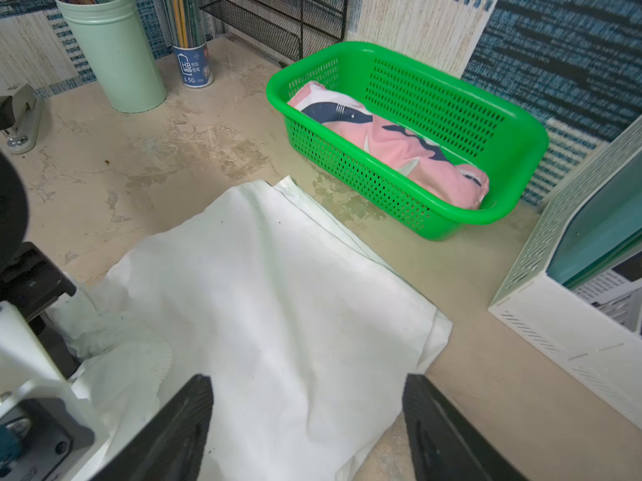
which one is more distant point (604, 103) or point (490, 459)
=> point (604, 103)
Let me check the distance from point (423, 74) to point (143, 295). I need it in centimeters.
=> 53.0
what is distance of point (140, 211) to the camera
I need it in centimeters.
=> 38.1
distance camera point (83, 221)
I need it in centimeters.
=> 36.3
